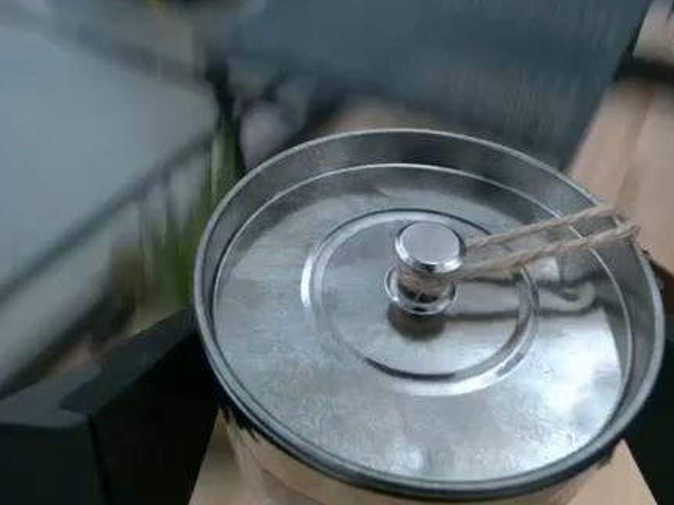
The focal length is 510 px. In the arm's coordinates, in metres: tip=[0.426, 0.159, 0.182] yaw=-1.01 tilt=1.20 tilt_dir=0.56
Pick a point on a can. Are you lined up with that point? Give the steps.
Can: pixel (460, 397)
Going straight down, the gripper lands at: (415, 319)
Gap right in the picture ≈ 0.004 m
Gap up in the picture ≈ -0.030 m
Picture right, in the arm's axes = (cos(yaw), sin(yaw)) = (cos(-1.01), sin(-1.01)) = (0.532, -0.847)
Picture up, in the arm's axes = (-sin(yaw), cos(yaw)) = (0.847, 0.532)
Move = gap right × picture right + gap up × picture up = 0.004 × (0.532, -0.847) + (-0.030) × (0.847, 0.532) = (-0.023, -0.019) m
Target = tip + move = (0.426, 0.159) + (-0.023, -0.019) = (0.403, 0.140) m
Distance to move = √((-0.023)² + (-0.019)²) = 0.030 m
Lined up (within 0.02 m)? 0.030 ≥ 0.02, so no
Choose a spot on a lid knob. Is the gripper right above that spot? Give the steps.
Lid knob: pixel (429, 241)
Going straight down, the gripper lands at: (415, 319)
Gap right in the picture ≈ 0.000 m
Gap up in the picture ≈ -0.007 m, after correcting for the viewing angle (in raw pixels, the point is above the landing spot)
Picture right, in the arm's axes = (cos(yaw), sin(yaw)) = (cos(-1.01), sin(-1.01)) = (0.532, -0.847)
Picture up, in the arm's axes = (-sin(yaw), cos(yaw)) = (0.847, 0.532)
Move = gap right × picture right + gap up × picture up = 0.000 × (0.532, -0.847) + (-0.007) × (0.847, 0.532) = (-0.006, -0.004) m
Target = tip + move = (0.426, 0.159) + (-0.006, -0.004) = (0.420, 0.155) m
Distance to move = √((-0.006)² + (-0.004)²) = 0.007 m
Lined up (within 0.02 m)? 0.007 < 0.02, so yes
